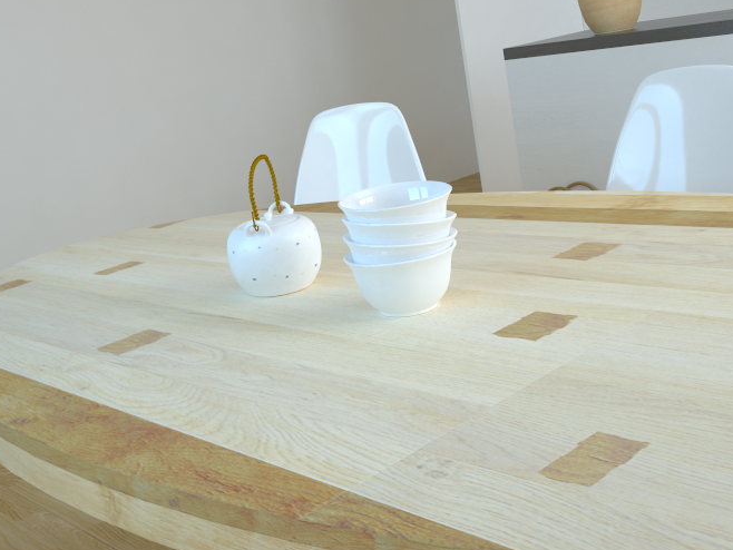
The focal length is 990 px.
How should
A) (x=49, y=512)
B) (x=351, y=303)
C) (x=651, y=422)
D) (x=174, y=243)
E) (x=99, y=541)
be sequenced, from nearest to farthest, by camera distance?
(x=651, y=422) < (x=351, y=303) < (x=174, y=243) < (x=99, y=541) < (x=49, y=512)

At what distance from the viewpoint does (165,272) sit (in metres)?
1.81

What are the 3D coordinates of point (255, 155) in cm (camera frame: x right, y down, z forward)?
(-61, -66, 542)

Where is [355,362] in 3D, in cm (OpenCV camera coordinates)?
(-1, 10, 117)

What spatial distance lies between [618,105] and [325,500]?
98.5 inches

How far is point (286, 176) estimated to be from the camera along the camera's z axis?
558 centimetres

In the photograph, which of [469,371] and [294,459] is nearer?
[294,459]

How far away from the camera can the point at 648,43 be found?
117 inches

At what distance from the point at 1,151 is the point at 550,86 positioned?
256 centimetres

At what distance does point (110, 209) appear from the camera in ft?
15.8

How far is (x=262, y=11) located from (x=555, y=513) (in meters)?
4.94

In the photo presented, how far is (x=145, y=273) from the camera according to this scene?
183 cm

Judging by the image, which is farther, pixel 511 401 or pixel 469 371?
pixel 469 371

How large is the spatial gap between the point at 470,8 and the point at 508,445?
391 cm

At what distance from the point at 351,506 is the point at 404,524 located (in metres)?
0.06

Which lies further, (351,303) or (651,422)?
(351,303)

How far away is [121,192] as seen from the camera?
485cm

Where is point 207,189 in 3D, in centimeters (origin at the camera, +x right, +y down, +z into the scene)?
(-85, -45, 521)

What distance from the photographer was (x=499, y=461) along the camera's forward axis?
0.87 m

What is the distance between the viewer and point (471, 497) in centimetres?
81

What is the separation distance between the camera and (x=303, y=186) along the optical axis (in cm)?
272

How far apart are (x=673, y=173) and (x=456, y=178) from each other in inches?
173

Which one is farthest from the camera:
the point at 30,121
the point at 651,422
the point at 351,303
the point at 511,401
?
the point at 30,121
